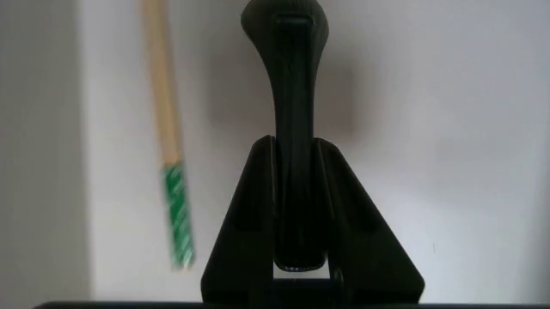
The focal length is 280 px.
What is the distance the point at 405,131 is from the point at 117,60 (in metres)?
0.201

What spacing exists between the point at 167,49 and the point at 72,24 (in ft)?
0.208

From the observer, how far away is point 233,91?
19.0 cm

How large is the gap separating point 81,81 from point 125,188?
0.079 meters

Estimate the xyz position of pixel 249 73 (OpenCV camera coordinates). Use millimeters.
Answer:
(-16, -54, 186)

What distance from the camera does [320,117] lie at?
19.0 centimetres

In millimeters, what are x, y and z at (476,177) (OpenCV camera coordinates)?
(141, 15, 195)

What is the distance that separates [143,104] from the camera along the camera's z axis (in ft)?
0.632

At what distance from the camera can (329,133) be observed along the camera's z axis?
0.193 meters

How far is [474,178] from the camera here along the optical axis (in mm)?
195

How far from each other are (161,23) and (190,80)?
3.9 cm

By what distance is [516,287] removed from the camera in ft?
0.677

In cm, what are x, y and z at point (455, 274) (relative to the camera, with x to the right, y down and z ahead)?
(13.4, 8.8, 20.7)

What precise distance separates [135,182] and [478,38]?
24.7 cm

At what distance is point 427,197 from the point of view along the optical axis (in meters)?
0.200

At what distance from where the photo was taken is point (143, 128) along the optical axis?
195 mm

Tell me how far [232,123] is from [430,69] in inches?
5.35

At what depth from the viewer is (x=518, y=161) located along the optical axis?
0.627 feet
